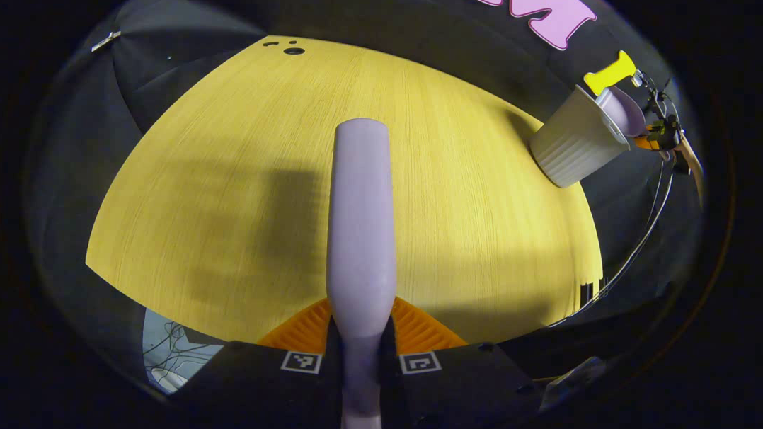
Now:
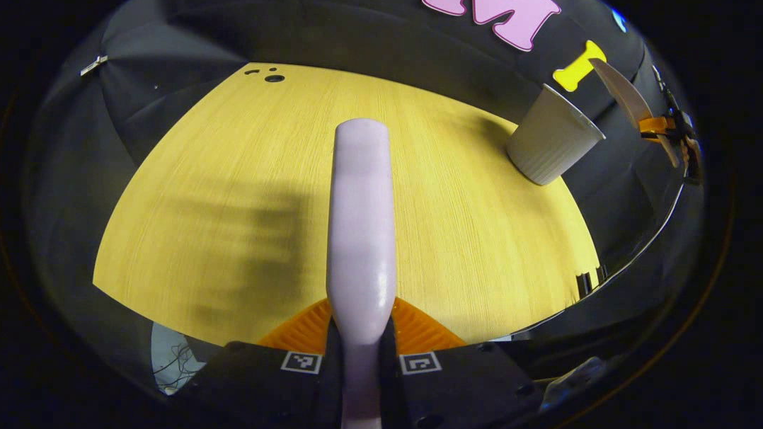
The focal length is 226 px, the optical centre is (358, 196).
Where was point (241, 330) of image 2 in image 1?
[239, 320]
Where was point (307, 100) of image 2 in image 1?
[328, 74]
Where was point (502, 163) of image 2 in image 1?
[525, 160]
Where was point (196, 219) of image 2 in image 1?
[197, 196]
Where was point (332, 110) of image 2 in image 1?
[353, 86]
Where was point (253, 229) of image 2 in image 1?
[257, 210]
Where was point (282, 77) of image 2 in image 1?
[302, 50]
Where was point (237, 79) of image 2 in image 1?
[254, 50]
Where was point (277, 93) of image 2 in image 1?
[295, 65]
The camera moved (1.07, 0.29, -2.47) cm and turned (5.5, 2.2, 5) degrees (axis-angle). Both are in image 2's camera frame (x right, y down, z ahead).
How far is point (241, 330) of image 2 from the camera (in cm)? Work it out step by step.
In image 1: (239, 320)
Lens distortion: too large to triangulate
Depth by eye ≈ 16.2 cm
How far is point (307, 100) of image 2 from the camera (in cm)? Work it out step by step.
In image 1: (328, 74)
Lens distortion: too large to triangulate
Depth by eye ≈ 42.7 cm
